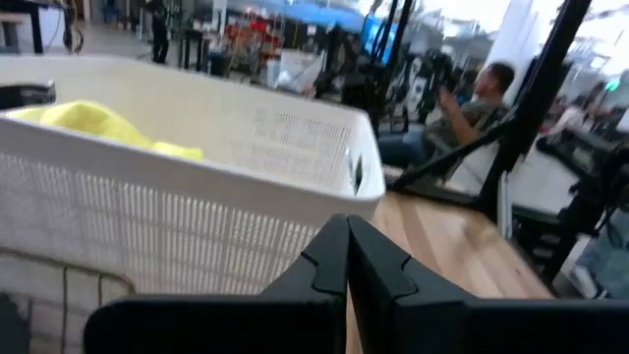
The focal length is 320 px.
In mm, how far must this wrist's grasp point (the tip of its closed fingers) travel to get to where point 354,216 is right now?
9

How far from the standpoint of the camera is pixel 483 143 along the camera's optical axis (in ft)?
2.497

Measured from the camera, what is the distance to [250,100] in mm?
442

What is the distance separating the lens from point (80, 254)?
0.208 m

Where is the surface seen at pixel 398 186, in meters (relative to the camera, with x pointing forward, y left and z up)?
(0.809, -0.208, -0.016)

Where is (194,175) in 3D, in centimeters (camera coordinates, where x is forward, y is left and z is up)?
(16.8, 6.5, 0.2)

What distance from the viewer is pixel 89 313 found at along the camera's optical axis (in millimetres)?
225

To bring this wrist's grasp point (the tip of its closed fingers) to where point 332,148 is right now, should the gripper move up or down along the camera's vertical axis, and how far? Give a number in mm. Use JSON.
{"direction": "up", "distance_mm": 62}

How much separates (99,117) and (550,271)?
3.396 ft

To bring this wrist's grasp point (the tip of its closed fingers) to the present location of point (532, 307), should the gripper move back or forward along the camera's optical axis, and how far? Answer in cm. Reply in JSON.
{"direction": "back", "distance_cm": 7.4}

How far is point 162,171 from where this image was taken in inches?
6.68

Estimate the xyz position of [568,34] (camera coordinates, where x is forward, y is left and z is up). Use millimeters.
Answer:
(671, -537, 309)

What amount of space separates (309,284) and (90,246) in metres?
0.204

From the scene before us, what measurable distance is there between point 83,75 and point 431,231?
62.3 cm

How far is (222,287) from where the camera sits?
0.206 metres

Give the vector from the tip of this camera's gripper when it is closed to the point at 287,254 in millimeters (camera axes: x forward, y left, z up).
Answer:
(80, 27, -25)

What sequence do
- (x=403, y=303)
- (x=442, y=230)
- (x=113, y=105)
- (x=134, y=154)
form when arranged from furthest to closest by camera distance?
(x=442, y=230) > (x=113, y=105) > (x=134, y=154) > (x=403, y=303)

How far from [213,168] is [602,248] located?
3.172 m

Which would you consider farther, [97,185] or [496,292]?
[496,292]

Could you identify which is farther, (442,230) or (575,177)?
(575,177)

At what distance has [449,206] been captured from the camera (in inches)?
30.76

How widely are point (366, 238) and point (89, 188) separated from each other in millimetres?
176

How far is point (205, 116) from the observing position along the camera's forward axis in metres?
0.451

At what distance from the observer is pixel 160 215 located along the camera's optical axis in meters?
0.186

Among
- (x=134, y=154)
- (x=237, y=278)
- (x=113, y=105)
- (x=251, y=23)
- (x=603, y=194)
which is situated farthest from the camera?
(x=251, y=23)

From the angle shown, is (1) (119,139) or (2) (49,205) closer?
(2) (49,205)

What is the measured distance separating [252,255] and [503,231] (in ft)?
2.276
